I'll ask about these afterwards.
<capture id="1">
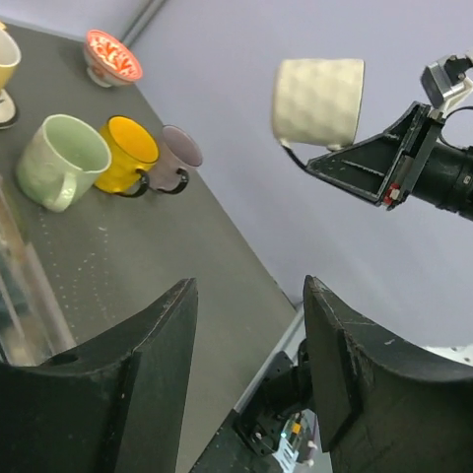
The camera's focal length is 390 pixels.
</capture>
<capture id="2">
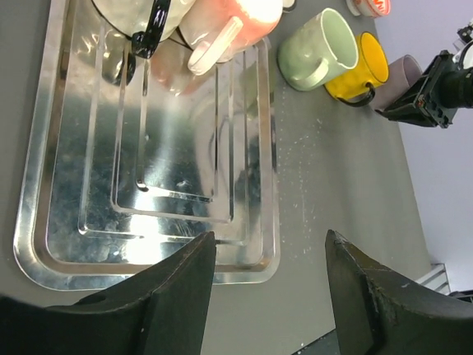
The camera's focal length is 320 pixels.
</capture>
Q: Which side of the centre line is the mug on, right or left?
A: right
